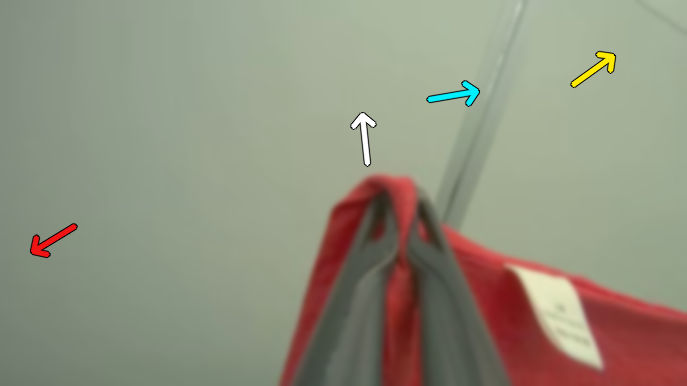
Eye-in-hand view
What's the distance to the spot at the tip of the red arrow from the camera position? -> About 42.3 centimetres
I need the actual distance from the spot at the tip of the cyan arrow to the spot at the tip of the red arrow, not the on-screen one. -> About 56.2 centimetres
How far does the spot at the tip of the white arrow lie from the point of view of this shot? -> About 46.2 centimetres
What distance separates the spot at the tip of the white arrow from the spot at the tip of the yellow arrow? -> About 42.0 centimetres
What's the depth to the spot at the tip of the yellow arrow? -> About 51.6 centimetres
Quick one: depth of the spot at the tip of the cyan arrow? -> About 48.7 centimetres
